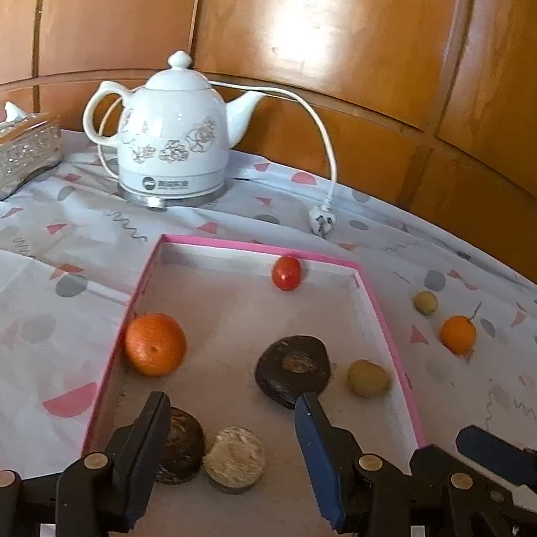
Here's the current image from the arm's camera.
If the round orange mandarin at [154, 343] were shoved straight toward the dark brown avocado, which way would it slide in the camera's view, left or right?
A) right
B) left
A)
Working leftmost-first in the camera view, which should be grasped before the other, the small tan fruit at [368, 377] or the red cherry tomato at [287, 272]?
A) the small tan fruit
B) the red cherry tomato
B)
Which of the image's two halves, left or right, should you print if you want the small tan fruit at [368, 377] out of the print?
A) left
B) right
A)
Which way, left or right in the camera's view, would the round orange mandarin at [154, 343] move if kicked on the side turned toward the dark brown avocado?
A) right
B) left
B)
